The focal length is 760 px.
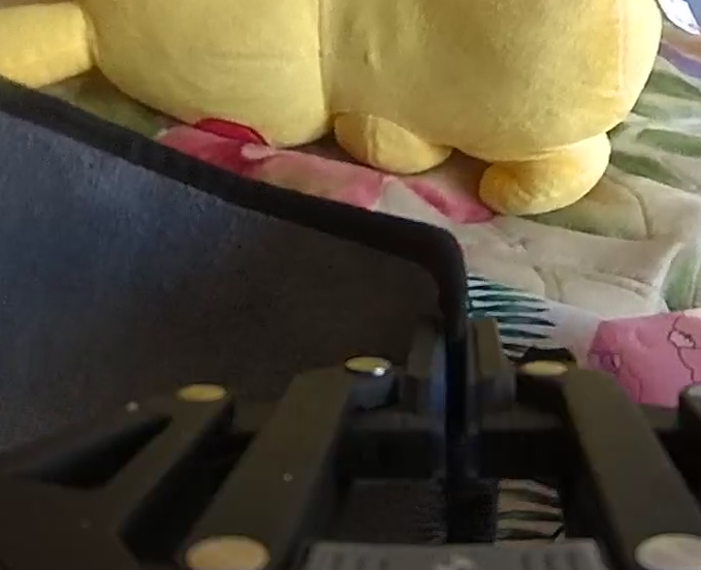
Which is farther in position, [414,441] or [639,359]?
[639,359]

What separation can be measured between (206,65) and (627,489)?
0.399m

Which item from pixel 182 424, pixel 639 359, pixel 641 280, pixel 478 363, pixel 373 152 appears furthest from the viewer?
pixel 373 152

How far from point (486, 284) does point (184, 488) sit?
0.930ft

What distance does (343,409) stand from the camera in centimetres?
9.1

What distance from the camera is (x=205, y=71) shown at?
425 mm

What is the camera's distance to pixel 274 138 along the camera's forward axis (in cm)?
45.2

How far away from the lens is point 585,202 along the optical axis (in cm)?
43.6

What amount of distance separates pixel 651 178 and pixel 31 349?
0.391 metres

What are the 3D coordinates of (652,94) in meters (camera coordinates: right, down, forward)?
(0.223, -0.138, 0.522)

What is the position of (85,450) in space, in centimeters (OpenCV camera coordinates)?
(-3.0, 1.9, 8.1)

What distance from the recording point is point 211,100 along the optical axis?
435 millimetres

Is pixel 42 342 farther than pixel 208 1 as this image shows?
No

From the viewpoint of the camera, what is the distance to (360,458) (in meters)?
0.094

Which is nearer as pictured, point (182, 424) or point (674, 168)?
point (182, 424)

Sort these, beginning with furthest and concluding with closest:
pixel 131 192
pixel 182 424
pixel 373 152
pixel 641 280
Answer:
pixel 373 152, pixel 641 280, pixel 131 192, pixel 182 424

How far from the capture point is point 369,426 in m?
0.094

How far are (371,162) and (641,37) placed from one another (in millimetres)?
170

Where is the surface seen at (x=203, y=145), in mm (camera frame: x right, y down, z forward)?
(-88, -80, 443)

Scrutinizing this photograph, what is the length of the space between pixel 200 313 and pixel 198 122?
311 mm

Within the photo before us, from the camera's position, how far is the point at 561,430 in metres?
0.090

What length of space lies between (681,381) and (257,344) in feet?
0.479

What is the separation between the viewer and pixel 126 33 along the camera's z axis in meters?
0.430
